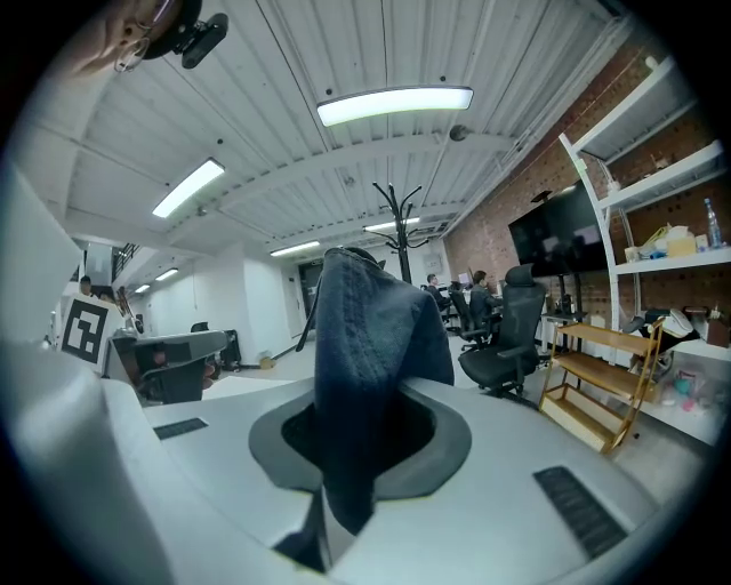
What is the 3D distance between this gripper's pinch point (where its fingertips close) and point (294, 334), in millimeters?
5218

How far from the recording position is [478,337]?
4.677 ft

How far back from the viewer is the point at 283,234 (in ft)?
12.484

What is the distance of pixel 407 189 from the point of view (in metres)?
2.819

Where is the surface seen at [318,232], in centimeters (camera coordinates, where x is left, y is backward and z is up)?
(110.3, -386.0, 133.6)

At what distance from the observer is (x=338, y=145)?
5.488ft

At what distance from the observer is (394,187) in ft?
9.004

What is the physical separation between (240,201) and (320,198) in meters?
1.282

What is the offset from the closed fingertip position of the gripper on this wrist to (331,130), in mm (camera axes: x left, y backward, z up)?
(349, -1334, 1748)

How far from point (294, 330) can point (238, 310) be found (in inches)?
71.52

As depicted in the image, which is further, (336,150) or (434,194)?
(434,194)

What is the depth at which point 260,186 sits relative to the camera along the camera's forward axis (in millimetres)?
1830

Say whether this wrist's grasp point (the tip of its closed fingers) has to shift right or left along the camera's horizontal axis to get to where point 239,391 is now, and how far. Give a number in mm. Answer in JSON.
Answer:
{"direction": "left", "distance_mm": 636}

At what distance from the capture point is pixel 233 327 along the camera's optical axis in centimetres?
326.4

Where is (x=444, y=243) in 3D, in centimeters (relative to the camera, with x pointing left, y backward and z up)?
(-241.9, -487.6, 138.2)

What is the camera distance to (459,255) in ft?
13.337

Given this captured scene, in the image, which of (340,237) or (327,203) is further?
(340,237)

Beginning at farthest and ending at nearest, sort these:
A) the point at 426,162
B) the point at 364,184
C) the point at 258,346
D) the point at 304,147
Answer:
1. the point at 258,346
2. the point at 364,184
3. the point at 426,162
4. the point at 304,147

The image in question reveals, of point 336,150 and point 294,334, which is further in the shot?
point 294,334

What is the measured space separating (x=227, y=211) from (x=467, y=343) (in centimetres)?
463.8

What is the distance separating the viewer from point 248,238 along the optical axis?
344.4 cm

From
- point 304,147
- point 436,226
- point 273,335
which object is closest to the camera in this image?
point 304,147

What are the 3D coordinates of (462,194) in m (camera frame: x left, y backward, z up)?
(-2.065, -3.131, 2.020)

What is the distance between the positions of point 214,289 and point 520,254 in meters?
5.792

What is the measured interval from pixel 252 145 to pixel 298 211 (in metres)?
1.652

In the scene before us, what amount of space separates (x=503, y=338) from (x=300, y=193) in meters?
3.248

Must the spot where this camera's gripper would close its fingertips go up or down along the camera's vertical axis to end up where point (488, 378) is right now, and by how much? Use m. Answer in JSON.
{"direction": "down", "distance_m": 0.547}
